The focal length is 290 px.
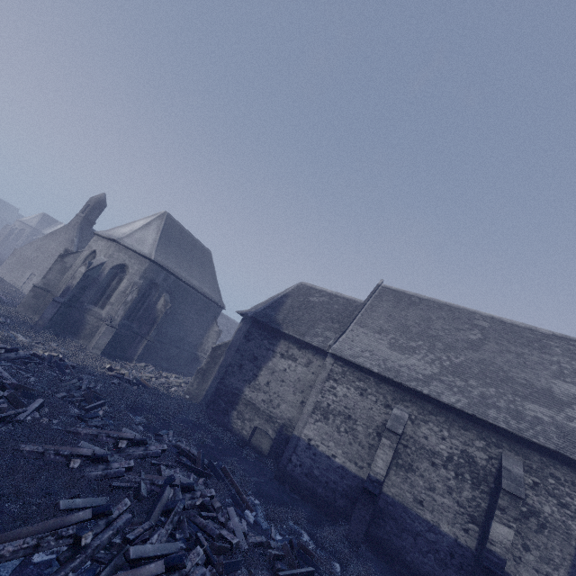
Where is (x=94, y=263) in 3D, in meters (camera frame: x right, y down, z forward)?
(-13.43, -1.71, 19.94)

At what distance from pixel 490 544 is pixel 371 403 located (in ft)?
20.0

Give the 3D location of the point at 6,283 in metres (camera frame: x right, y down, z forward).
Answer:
(-28.98, -0.51, 29.67)

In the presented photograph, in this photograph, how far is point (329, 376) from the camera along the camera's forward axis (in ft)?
51.4

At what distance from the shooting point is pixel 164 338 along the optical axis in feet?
81.6

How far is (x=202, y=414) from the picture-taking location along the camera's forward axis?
17.4 metres

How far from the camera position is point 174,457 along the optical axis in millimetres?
11062

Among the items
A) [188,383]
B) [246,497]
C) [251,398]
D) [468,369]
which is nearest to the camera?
[246,497]

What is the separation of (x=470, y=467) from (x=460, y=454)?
0.52 meters

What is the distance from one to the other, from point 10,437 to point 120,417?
16.2 ft

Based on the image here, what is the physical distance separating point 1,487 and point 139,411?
28.6ft

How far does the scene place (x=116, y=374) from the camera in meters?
16.2

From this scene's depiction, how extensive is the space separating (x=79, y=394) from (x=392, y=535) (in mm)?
14323

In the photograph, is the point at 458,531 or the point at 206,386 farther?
the point at 206,386

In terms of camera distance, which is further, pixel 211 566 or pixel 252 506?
pixel 252 506

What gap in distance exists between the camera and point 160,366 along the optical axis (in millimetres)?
25141

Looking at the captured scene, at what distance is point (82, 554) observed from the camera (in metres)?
5.45

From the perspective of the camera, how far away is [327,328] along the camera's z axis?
720 inches

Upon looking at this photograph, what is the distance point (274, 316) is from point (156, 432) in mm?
9363

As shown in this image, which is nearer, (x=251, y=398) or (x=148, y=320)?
(x=251, y=398)

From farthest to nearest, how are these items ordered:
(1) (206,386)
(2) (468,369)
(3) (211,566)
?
(1) (206,386) → (2) (468,369) → (3) (211,566)

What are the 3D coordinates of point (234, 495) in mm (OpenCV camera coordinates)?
(-1923, 7451, 10344)

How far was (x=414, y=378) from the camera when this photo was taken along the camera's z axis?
14.1 m
